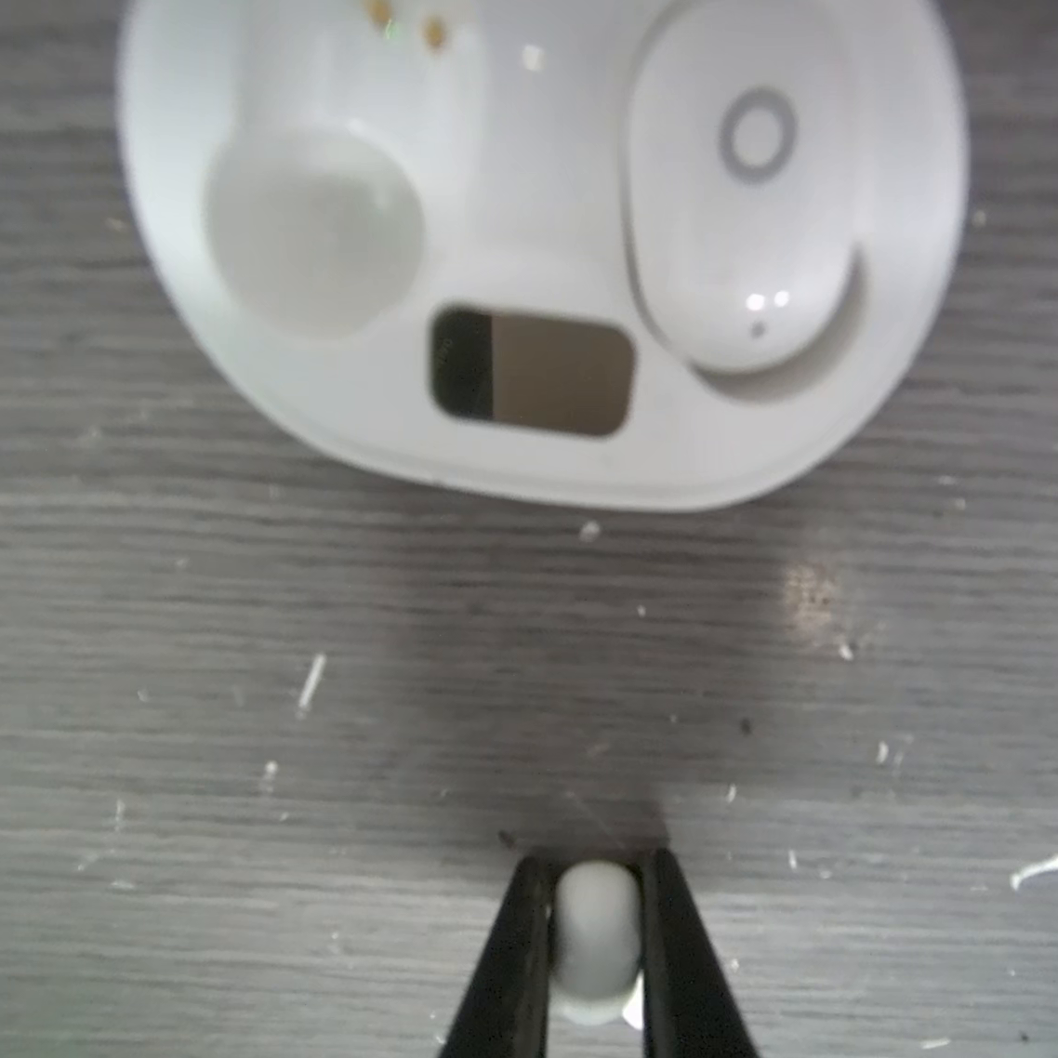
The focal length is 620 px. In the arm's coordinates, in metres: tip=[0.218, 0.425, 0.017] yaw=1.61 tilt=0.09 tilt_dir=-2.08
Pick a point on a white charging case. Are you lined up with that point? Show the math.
White charging case: at (620, 148)
Spot straight below the gripper: (588, 886)
Gap right in the image ≈ 0.004 m
Gap up in the image ≈ 0.090 m
Image right, in the arm's axes = (cos(yaw), sin(yaw)) = (cos(1.61), sin(1.61)) = (-0.039, 0.999)
Image up, in the arm's axes = (-sin(yaw), cos(yaw)) = (-0.999, -0.039)
Move = gap right × image right + gap up × image up = 0.004 × (-0.039, 0.999) + 0.090 × (-0.999, -0.039) = (-0.090, 0.000) m
Goal = tip + move = (0.218, 0.425) + (-0.090, 0.000) = (0.128, 0.425) m
Distance to move = √((-0.090)² + 0.000²) = 0.090 m
Lined up (within 0.02 m)? 0.090 ≥ 0.02, so no
